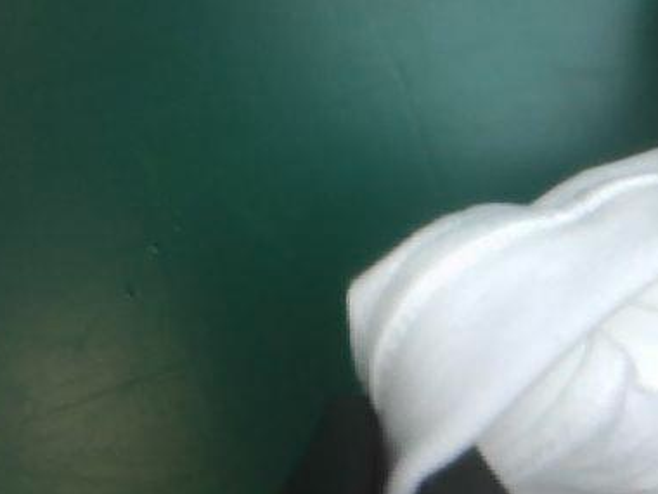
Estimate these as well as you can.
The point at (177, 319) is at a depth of 224 mm.
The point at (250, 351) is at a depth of 223 mm.
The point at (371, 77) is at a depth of 210 mm.
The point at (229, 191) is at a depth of 218 mm.
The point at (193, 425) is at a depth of 227 mm.
